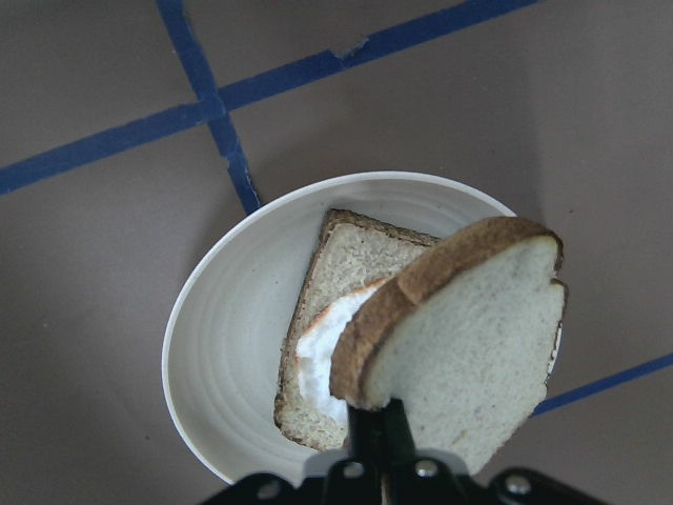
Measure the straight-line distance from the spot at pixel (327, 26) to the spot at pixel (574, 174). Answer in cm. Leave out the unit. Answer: 14.1
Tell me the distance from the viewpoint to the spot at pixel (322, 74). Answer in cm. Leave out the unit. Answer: 20.6
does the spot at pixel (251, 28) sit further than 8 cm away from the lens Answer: yes
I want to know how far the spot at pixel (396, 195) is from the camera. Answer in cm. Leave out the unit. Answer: 21.6
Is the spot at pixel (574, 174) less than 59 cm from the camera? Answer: yes
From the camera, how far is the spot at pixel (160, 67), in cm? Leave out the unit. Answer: 19.5
